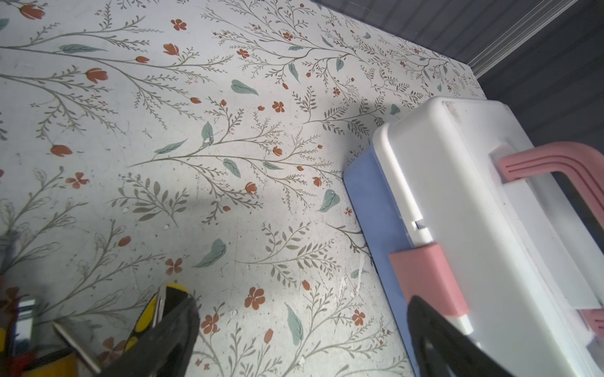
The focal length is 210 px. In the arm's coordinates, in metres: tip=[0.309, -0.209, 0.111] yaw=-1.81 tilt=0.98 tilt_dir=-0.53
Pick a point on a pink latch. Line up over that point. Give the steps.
Pink latch: pixel (428, 277)
Going straight down, the gripper lands at: (253, 306)
Offset right in the picture ≈ 0.123 m
Offset up in the picture ≈ 0.018 m
Picture right, in the arm's axes = (cos(yaw), sin(yaw)) = (cos(-1.81), sin(-1.81)) = (-0.237, -0.972)
Picture up, in the arm's axes = (-sin(yaw), cos(yaw)) = (0.972, -0.237)
Move = offset right × picture right + offset up × picture up = 0.123 × (-0.237, -0.972) + 0.018 × (0.972, -0.237) = (-0.012, -0.124) m
Goal = tip + move = (0.309, -0.209) + (-0.012, -0.124) = (0.297, -0.333) m
Distance to move = √((-0.012)² + (-0.124)²) = 0.125 m
Lined up to begin with (within 0.02 m)? 0.125 ≥ 0.02, so no
